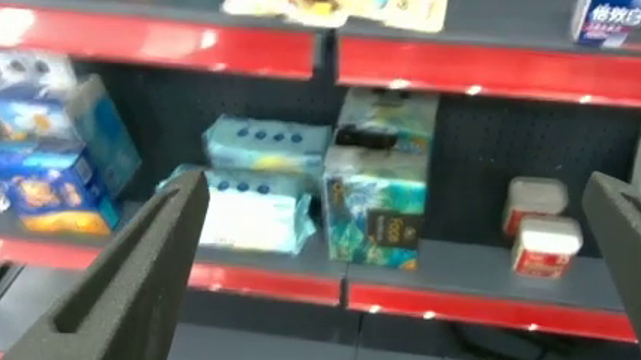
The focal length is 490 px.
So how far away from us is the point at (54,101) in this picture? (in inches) About 29.1 inches.
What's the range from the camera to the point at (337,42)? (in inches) Depth: 18.1 inches.
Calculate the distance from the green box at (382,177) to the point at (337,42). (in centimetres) Estimated: 20.1 centimetres.
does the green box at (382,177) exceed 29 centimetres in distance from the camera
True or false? True.
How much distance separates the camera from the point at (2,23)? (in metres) The camera is 0.513 metres from the point at (2,23).
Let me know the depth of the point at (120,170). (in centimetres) Somewhere near 85.5 centimetres.
